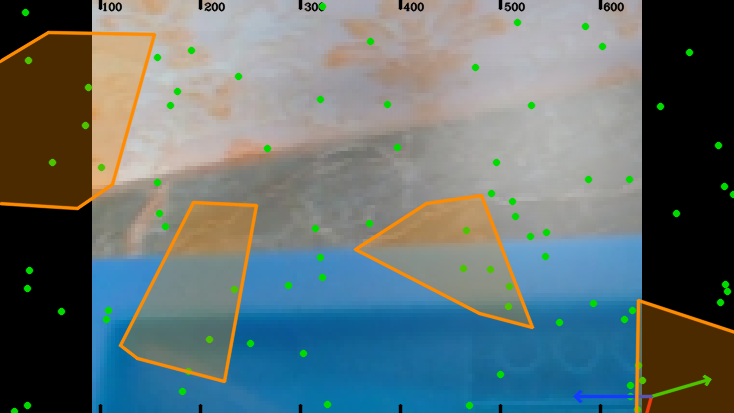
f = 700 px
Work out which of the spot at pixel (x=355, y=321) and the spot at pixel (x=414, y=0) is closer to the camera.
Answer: The spot at pixel (x=355, y=321).
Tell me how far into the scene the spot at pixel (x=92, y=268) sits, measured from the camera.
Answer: 5.0 in.
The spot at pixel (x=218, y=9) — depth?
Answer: 8.3 in.
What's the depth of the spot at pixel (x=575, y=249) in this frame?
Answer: 4.4 in.
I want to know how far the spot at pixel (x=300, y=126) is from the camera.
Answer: 10.3 in.
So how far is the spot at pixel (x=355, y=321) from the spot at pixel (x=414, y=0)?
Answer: 5.1 in.
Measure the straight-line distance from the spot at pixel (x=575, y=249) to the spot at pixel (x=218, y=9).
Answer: 5.6 in.
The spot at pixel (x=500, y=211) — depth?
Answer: 9.4 in.
